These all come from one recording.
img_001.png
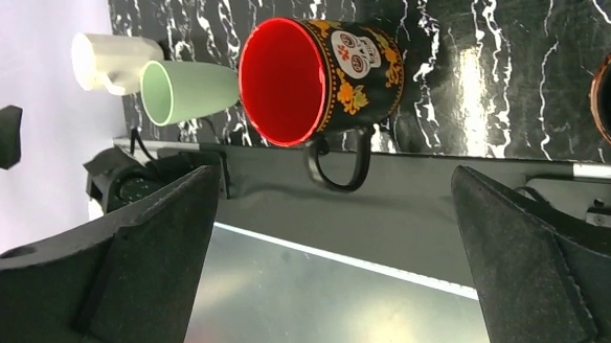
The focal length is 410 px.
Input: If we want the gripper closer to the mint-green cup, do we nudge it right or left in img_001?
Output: Left.
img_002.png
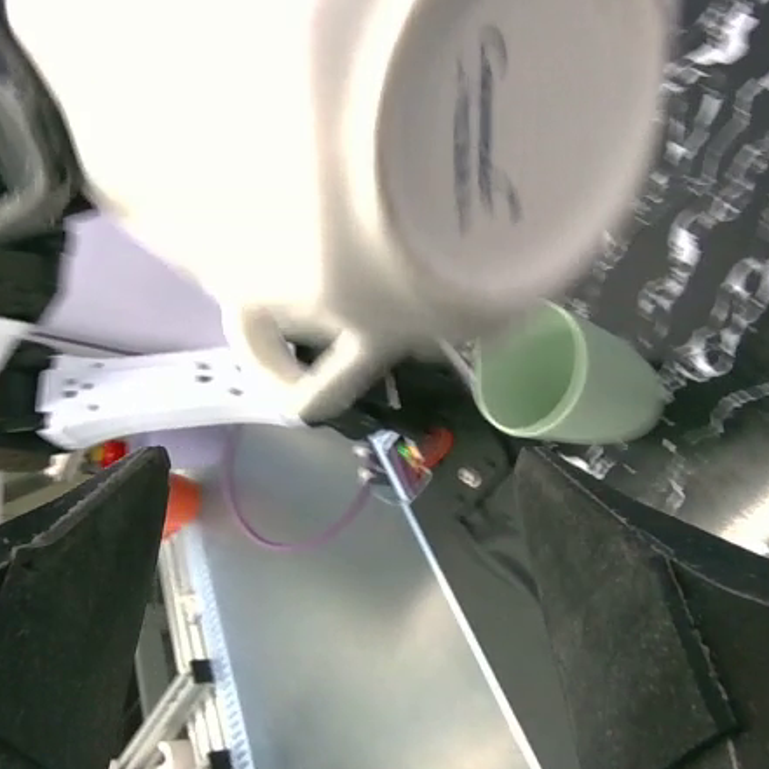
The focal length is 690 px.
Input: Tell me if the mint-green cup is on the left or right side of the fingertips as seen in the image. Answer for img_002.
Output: Right.
